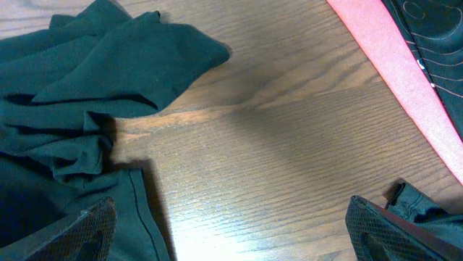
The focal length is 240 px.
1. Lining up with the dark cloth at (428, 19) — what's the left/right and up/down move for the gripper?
Right: 25.1 cm and up: 7.6 cm.
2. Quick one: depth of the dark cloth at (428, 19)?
29.6 cm.
